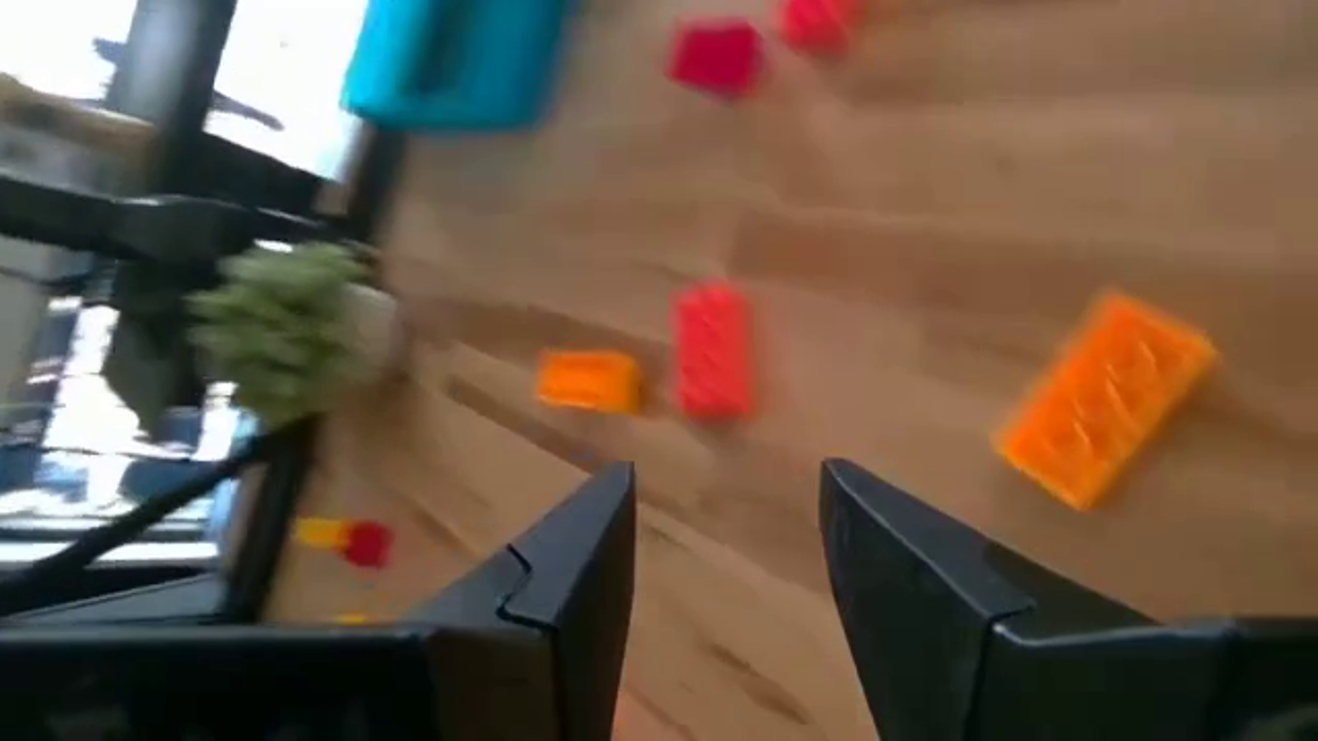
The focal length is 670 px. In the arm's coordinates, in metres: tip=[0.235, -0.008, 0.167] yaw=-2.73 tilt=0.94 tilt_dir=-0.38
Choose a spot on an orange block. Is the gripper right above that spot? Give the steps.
Orange block: at (1133, 363)
Where the gripper would land: (1053, 521)
Gap right in the image ≈ 0.034 m
Gap up in the image ≈ 0.050 m
Image right, in the arm's axes = (cos(yaw), sin(yaw)) = (cos(-2.73), sin(-2.73)) = (-0.916, -0.400)
Image up, in the arm's axes = (-sin(yaw), cos(yaw)) = (0.400, -0.916)
Move = gap right · image right + gap up · image up = 0.034 · (-0.916, -0.400) + 0.050 · (0.400, -0.916) = (-0.011, -0.059) m
New position = tip + move = (0.235, -0.008) + (-0.011, -0.059) = (0.224, -0.067) m
Distance to move = √((-0.011)² + (-0.059)²) = 0.060 m
Lined up (within 0.02 m)? 0.060 ≥ 0.02, so no
